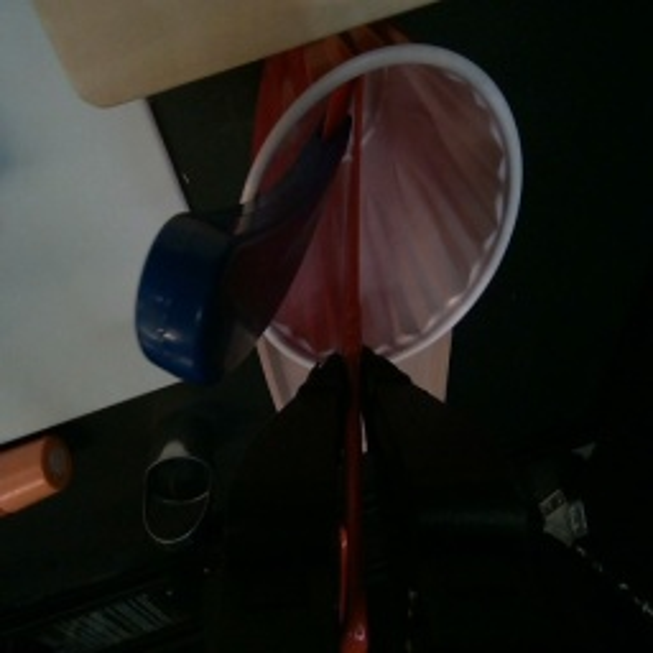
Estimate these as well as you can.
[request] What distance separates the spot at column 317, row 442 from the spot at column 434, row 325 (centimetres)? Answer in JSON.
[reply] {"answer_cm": 10.2}
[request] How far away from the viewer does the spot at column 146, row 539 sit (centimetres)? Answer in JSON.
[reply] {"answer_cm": 43.4}
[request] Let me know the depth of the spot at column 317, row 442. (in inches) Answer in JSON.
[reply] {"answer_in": 3.4}
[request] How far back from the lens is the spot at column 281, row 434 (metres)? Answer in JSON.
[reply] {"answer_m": 0.090}
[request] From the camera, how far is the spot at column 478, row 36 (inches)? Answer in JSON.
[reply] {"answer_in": 8.4}
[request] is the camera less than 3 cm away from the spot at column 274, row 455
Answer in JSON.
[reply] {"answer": false}
